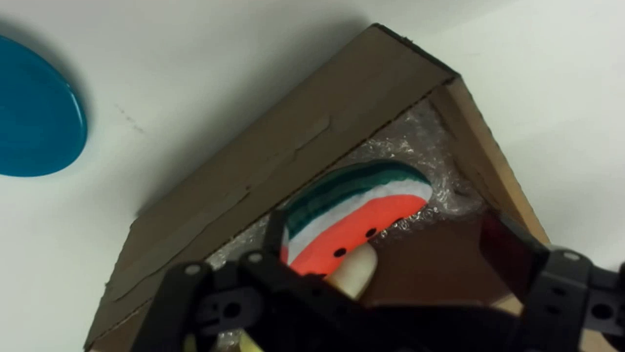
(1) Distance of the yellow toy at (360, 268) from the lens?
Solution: 30.2 centimeters
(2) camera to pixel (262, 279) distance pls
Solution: 10.5 centimeters
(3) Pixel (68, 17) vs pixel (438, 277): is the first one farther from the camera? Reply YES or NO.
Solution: NO
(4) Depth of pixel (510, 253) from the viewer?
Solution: 13.5 centimeters
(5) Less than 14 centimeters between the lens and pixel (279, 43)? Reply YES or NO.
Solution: NO
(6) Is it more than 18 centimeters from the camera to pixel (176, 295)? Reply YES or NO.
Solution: NO
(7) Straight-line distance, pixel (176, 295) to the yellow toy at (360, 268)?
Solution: 22.2 centimeters
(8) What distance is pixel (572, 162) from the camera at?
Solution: 33.6 centimeters
